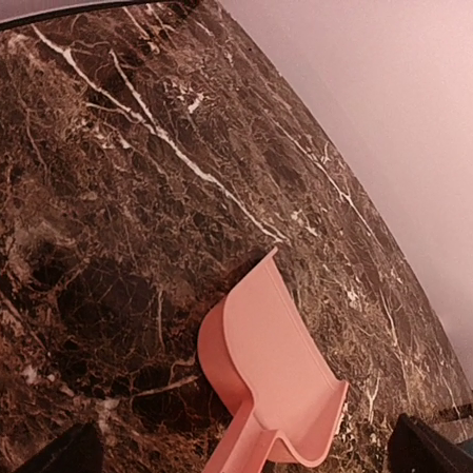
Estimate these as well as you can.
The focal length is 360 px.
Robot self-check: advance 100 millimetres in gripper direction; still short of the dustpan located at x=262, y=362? yes
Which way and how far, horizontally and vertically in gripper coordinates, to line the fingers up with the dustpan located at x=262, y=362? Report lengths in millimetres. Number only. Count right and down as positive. 14, 87
